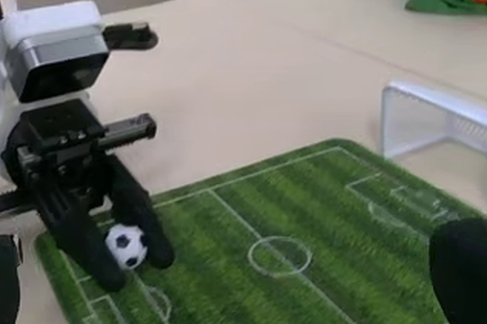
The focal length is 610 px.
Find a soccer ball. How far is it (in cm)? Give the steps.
Position in the image: (125, 240)
Endpoints: (117, 224), (137, 264)
Span in pixels = √((137 − 117)² + (264 − 224)²) = 45 px
Real span ≈ 2.2 cm
Depth = focal length × real span ÷ span in pixels = 610 × 2.2 ÷ 45 = 29.8 cm
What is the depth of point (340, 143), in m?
0.448
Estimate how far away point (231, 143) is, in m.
0.467
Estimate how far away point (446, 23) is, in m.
0.680
